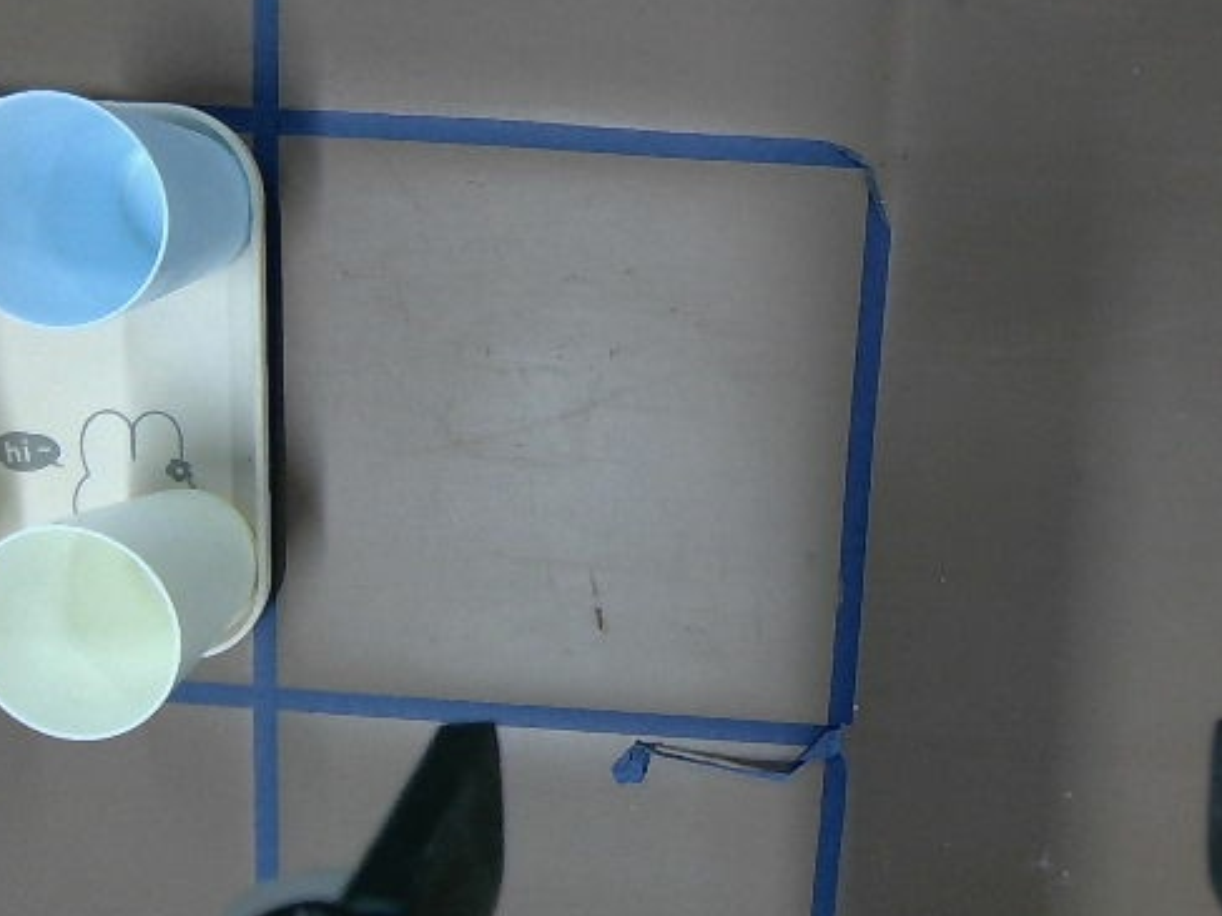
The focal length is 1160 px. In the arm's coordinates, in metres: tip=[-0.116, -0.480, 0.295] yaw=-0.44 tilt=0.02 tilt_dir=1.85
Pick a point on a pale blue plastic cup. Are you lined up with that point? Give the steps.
Pale blue plastic cup: pixel (104, 209)
Spot straight below the gripper: (824, 395)
Offset right in the image ≈ -0.277 m
Offset up in the image ≈ 0.081 m
Image right, in the arm's axes = (cos(yaw), sin(yaw)) = (cos(-0.44), sin(-0.44)) = (0.905, -0.426)
Image up, in the arm's axes = (-sin(yaw), cos(yaw)) = (0.426, 0.905)
Move = offset right × image right + offset up × image up = -0.277 × (0.905, -0.426) + 0.081 × (0.426, 0.905) = (-0.216, 0.191) m
Goal = tip + move = (-0.116, -0.480) + (-0.216, 0.191) = (-0.332, -0.289) m
Length of the move = √((-0.216)² + 0.191²) = 0.288 m
Lined up (within 0.02 m)? 0.288 ≥ 0.02, so no
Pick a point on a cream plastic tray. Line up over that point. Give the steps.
Cream plastic tray: pixel (144, 402)
Spot straight below the gripper: (824, 395)
Offset right in the image ≈ -0.276 m
Offset up in the image ≈ 0.003 m
Image right, in the arm's axes = (cos(yaw), sin(yaw)) = (cos(-0.44), sin(-0.44)) = (0.905, -0.426)
Image up, in the arm's axes = (-sin(yaw), cos(yaw)) = (0.426, 0.905)
Move = offset right × image right + offset up × image up = -0.276 × (0.905, -0.426) + 0.003 × (0.426, 0.905) = (-0.249, 0.120) m
Goal = tip + move = (-0.116, -0.480) + (-0.249, 0.120) = (-0.365, -0.360) m
Length of the move = √((-0.249)² + 0.120²) = 0.276 m
Lined up before the move (within 0.02 m)? 0.276 ≥ 0.02, so no
